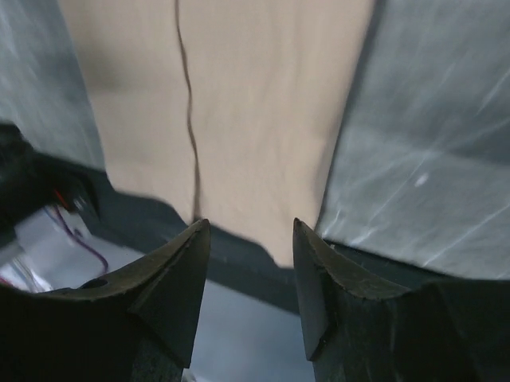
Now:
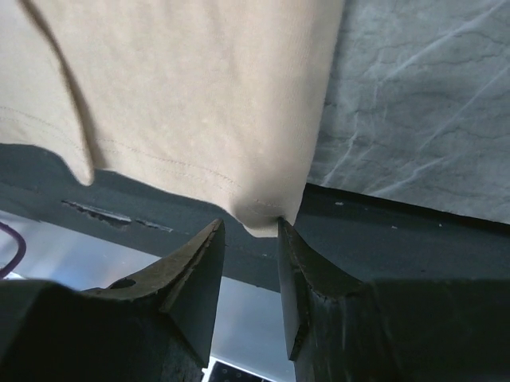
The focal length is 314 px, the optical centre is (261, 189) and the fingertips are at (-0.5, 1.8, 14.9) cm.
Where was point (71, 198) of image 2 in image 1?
[162, 233]
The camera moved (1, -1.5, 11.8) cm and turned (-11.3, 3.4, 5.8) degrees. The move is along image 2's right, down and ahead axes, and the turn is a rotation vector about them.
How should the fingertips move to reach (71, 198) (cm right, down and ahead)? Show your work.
Match in image 1: (162, 233)
Lens distortion: small
With the camera's turn undone = (162, 233) rotated by (11.3, -3.4, -5.8) degrees = (144, 182)
Disparity in x = 144 - 71 = 73 px
Pixels from centre = 144 - 261 = -117 px
Depth = (focal length * move right - pixels from centre * move ahead) / disparity = (314 * 1 - (-117) * 11.8) / 73 = (314 - (-1380.6)) / 73 = 1694.6 / 73 = 23.2 cm
Right of the camera ~ -14.2 cm
Down from the camera ~ 0.7 cm
Offset = (right, down, depth) - fingertips = (-14.2, 0.7, 23.2) - (-0.5, 1.8, 14.9) = (-13.7, -1.1, 8.3) cm
Between the fingers? no
